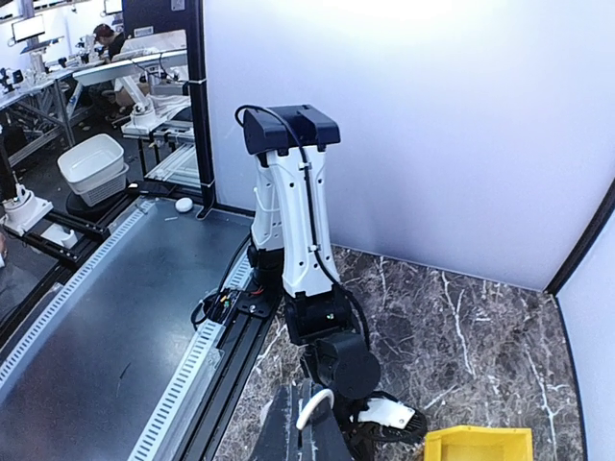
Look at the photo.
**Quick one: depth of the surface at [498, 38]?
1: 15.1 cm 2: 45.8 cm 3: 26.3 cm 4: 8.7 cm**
2

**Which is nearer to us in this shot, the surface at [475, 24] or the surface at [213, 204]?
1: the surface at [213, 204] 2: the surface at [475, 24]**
2

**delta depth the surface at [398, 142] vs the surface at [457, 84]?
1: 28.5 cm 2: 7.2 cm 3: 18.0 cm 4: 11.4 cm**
4

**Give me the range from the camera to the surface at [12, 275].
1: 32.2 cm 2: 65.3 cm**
2

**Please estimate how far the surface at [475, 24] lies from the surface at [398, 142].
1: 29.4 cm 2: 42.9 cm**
1

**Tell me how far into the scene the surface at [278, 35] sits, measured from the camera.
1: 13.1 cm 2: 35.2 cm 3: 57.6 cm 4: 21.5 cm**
3

